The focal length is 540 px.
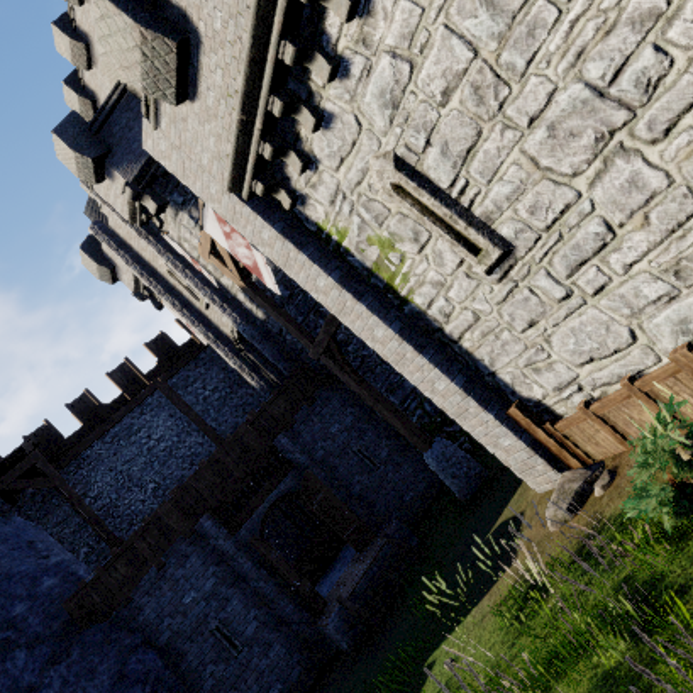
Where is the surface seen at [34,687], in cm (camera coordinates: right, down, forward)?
(-668, 713, 1255)

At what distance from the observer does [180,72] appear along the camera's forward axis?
28.6 feet

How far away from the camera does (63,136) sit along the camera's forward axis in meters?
17.4

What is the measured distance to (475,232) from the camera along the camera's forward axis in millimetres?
7888

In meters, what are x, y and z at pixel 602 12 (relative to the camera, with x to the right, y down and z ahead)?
(2.60, -3.41, 5.15)

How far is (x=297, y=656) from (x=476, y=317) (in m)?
10.5

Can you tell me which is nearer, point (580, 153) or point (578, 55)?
point (578, 55)

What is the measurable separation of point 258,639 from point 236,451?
4703mm

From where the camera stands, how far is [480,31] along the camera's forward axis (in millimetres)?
5982

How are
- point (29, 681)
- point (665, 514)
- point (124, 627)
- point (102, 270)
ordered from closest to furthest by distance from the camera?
point (665, 514) < point (29, 681) < point (124, 627) < point (102, 270)

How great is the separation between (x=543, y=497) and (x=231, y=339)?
47.1 ft

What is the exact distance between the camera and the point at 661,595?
614 cm

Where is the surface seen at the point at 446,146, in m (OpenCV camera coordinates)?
(1.40, -2.84, 7.33)

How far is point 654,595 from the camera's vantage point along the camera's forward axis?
20.4 ft

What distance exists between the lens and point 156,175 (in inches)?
705

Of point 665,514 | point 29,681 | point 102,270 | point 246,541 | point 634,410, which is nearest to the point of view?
point 665,514

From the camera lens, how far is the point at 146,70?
878cm

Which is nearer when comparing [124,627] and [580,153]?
[580,153]

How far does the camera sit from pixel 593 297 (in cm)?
755

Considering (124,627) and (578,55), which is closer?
(578,55)

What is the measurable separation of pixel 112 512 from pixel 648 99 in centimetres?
2168

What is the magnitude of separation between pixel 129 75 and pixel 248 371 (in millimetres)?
13808

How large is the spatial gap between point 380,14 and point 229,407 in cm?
1969
